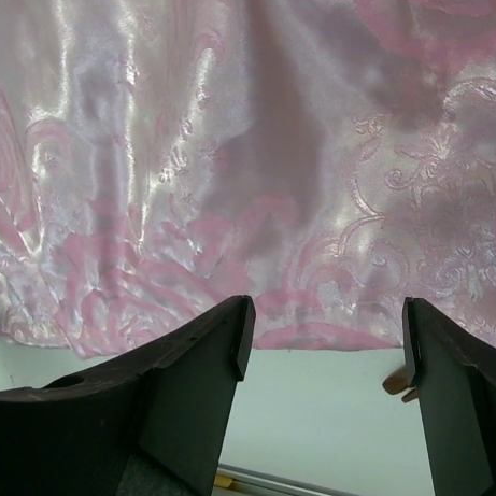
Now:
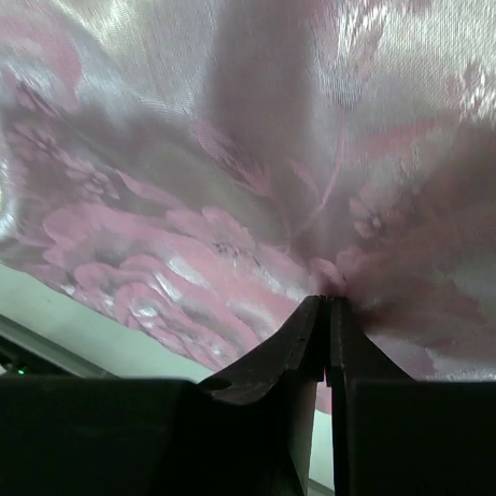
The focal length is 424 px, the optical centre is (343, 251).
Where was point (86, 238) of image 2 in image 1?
[76, 291]
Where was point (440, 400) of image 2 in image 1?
on the gripper
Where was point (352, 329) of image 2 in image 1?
on the gripper
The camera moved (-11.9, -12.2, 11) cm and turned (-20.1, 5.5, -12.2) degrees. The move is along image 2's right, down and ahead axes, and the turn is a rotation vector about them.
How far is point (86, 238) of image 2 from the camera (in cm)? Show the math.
Match in image 1: (76, 291)
Lens distortion: small
Without the rotation = (76, 291) rotated by (20.1, -5.5, 12.2) degrees = (12, 67)
Parallax in y = 67 − 238 = -171 px
Pixels from centre = 67 − 251 = -184 px
Depth = (focal length × move down − pixels from centre × move ahead) / parallax = (424 × (-12.2) − (-184) × 11) / (-171) = (-5172.8 − (-2024)) / (-171) = -3148.8 / (-171) = 18.4 cm
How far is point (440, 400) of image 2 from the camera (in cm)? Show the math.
Match in image 1: it moves with the camera, so can't triangulate
Depth ≈ 3.3 cm
